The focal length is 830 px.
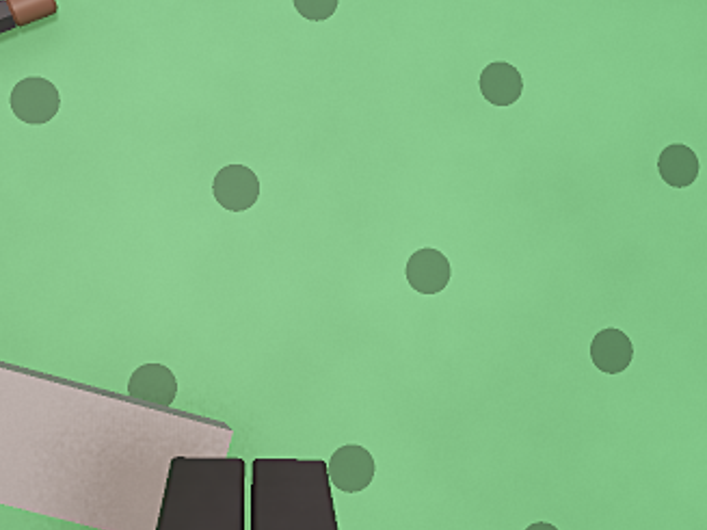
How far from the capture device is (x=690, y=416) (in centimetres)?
25.4

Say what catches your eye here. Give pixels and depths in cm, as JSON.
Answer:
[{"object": "block", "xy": [14, 433], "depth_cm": 18.7}]

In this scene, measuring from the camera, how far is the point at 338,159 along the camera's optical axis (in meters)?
0.233

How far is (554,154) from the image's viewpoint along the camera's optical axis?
9.83 inches

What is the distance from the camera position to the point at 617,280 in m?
0.251

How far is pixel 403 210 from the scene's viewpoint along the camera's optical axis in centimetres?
23.7

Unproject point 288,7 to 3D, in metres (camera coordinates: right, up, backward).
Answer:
(-0.019, 0.072, -0.233)

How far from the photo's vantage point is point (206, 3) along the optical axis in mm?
227

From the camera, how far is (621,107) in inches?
10.08

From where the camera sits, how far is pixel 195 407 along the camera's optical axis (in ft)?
0.715
